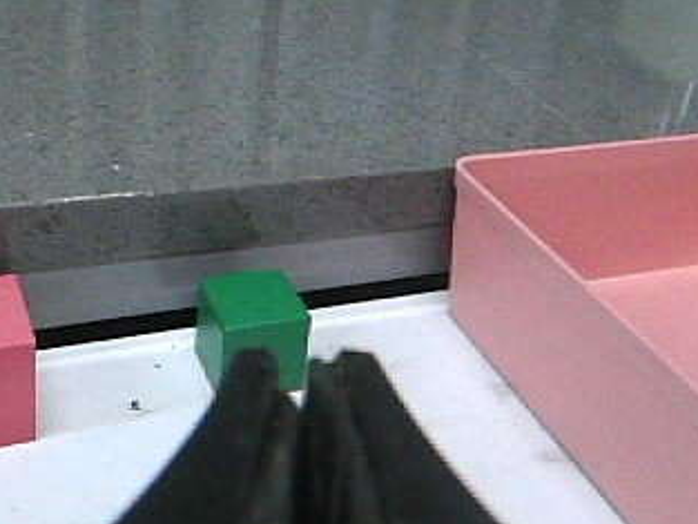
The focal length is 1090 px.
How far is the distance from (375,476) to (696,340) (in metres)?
0.636

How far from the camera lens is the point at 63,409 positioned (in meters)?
0.568

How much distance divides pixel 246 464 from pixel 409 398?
1.685 ft

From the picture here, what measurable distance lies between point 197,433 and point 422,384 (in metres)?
0.521

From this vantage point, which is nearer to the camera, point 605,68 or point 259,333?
point 259,333

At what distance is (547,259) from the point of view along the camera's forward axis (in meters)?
0.557

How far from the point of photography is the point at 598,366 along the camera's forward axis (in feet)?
1.751

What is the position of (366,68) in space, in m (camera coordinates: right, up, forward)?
(0.013, 0.138, 0.770)

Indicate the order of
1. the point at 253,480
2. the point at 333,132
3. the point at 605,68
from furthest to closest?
the point at 605,68, the point at 333,132, the point at 253,480

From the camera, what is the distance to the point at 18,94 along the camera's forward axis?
659mm

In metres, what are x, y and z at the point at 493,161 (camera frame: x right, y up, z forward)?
(0.085, 0.059, 0.640)

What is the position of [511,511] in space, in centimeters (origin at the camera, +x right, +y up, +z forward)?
(7.8, -11.9, 54.1)

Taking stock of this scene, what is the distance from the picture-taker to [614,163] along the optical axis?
0.682m

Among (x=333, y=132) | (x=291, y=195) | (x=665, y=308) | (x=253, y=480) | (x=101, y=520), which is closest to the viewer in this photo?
(x=253, y=480)

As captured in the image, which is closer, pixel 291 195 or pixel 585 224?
pixel 291 195

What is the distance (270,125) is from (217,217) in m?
0.091

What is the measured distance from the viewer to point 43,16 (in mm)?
777

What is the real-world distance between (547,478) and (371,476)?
1.601 feet

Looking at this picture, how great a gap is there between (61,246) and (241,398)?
486 mm

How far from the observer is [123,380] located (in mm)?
592

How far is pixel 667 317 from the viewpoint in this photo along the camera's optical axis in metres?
0.707

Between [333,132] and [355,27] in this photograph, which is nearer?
[333,132]

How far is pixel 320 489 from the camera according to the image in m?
0.110
